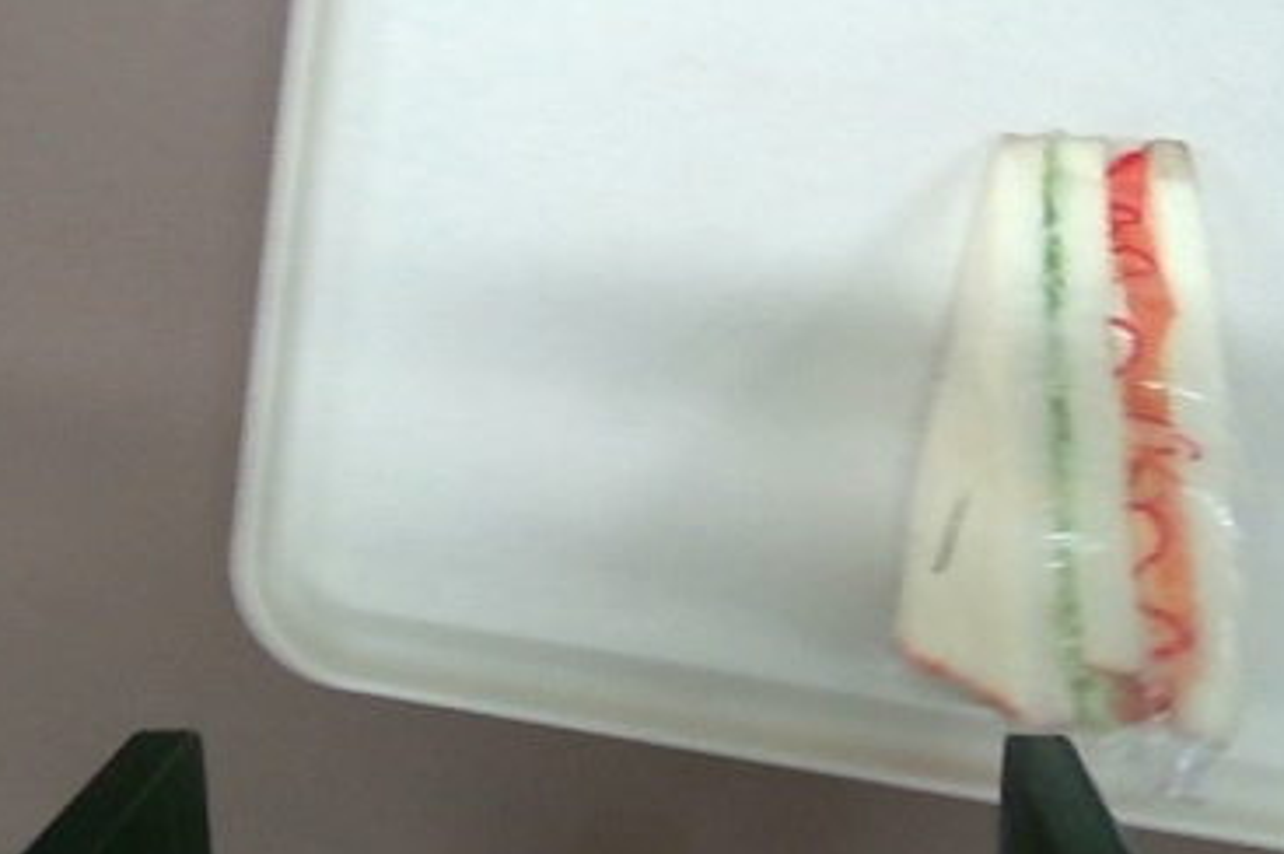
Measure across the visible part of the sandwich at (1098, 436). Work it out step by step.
Physical size ≈ 7.3 cm
Opposite edges: (925, 422), (1228, 447)
Size in the image = √((1228 - 925)² + (447 - 422)²) = 304 px
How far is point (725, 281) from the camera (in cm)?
35.0
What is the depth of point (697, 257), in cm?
34.9
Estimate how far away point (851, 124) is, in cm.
34.0
